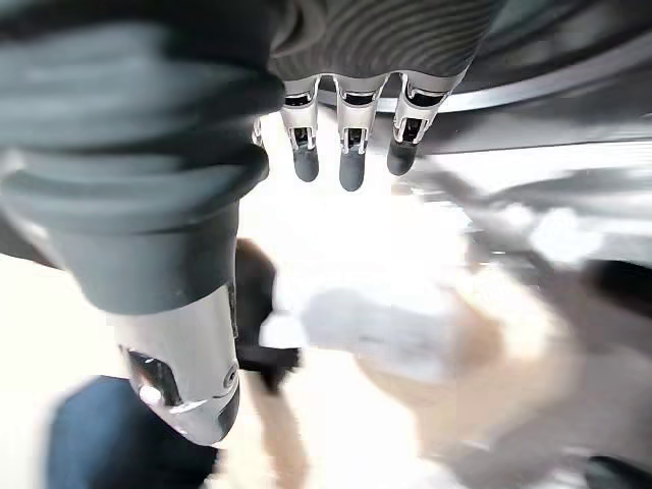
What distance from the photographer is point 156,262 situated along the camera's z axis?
0.06 metres

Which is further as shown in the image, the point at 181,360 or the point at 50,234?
the point at 181,360

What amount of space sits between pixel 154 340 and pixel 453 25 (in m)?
0.10

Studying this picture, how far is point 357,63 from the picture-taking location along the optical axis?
80 mm

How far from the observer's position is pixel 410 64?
0.272ft

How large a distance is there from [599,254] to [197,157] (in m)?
0.30

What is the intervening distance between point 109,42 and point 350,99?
0.10m

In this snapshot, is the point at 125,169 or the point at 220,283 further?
the point at 220,283

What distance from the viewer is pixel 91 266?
0.200ft

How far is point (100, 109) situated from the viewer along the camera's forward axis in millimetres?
46

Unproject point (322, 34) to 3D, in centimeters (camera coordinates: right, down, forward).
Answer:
(0.2, -4.7, 6.7)

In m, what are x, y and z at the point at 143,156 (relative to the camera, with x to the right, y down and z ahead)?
(-0.027, -0.017, 0.051)

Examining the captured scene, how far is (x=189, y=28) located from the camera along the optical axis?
4.5cm

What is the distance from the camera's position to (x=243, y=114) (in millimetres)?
57

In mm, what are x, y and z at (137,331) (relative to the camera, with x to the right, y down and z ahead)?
(-38, 16, 71)

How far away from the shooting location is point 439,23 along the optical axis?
0.07 m

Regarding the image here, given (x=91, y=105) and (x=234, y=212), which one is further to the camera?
(x=234, y=212)

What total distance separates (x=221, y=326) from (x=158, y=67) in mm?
56

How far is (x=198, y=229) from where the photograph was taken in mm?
63

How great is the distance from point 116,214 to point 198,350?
0.04 metres

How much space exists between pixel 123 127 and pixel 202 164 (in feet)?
0.04
